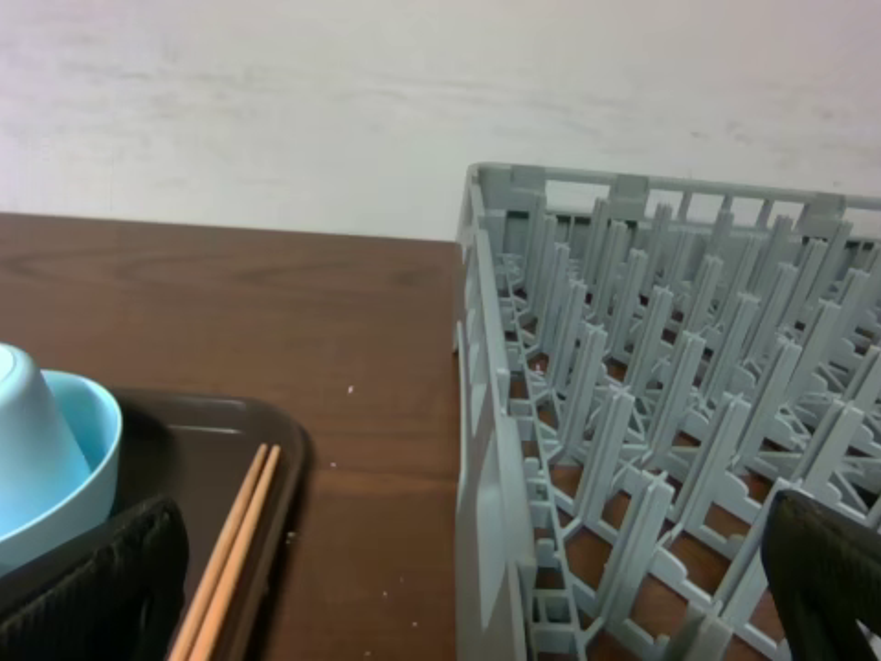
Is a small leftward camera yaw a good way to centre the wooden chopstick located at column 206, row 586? yes
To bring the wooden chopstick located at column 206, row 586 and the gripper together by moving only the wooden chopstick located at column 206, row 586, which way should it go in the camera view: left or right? right
